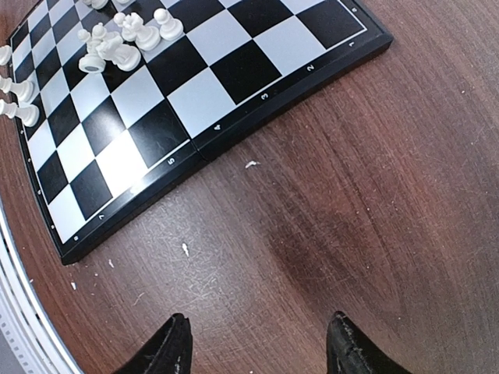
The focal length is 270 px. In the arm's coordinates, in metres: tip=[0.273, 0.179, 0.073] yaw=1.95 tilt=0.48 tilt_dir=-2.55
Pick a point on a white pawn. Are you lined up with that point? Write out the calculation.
White pawn: pixel (172, 27)
Going straight down, the gripper lands at: (269, 279)
Error right in the picture ≈ -0.057 m
Error up in the picture ≈ 0.160 m
Picture right, in the arm's axes = (cos(yaw), sin(yaw)) = (cos(1.95), sin(1.95)) = (-0.370, 0.929)
Picture up, in the arm's axes = (-sin(yaw), cos(yaw)) = (-0.929, -0.370)
Move = error right * picture right + error up * picture up = -0.057 * (-0.370, 0.929) + 0.160 * (-0.929, -0.370) = (-0.128, -0.112) m
New position = tip + move = (0.273, 0.179) + (-0.128, -0.112) = (0.145, 0.067) m
Distance to move = sqrt((-0.128)^2 + (-0.112)^2) = 0.170 m
Lined up (within 0.02 m)? 0.170 >= 0.02, so no
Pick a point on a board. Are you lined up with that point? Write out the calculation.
Board: pixel (118, 136)
Going straight down, the gripper lands at: (269, 279)
Error right in the picture ≈ -0.093 m
Error up in the picture ≈ 0.091 m
Picture right, in the arm's axes = (cos(yaw), sin(yaw)) = (cos(1.95), sin(1.95)) = (-0.370, 0.929)
Picture up, in the arm's axes = (-sin(yaw), cos(yaw)) = (-0.929, -0.370)
Move = error right * picture right + error up * picture up = -0.093 * (-0.370, 0.929) + 0.091 * (-0.929, -0.370) = (-0.050, -0.120) m
New position = tip + move = (0.273, 0.179) + (-0.050, -0.120) = (0.223, 0.059) m
Distance to move = sqrt((-0.050)^2 + (-0.120)^2) = 0.130 m
Lined up (within 0.02 m)? 0.130 >= 0.02, so no
